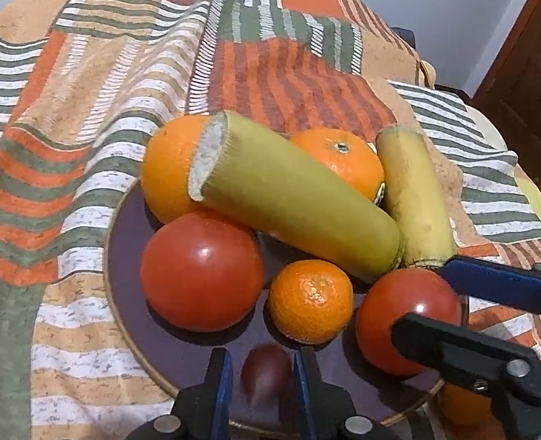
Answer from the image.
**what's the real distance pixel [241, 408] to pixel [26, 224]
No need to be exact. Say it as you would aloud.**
sixteen centimetres

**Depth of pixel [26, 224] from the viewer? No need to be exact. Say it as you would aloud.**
seventeen centimetres

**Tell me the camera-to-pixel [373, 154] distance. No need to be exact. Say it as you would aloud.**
nineteen centimetres

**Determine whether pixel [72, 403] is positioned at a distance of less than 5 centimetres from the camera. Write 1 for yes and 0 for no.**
0

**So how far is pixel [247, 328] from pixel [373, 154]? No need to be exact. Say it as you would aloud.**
twelve centimetres

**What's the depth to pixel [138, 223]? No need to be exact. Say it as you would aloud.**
sixteen centimetres

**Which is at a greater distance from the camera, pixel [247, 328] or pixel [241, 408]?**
pixel [247, 328]

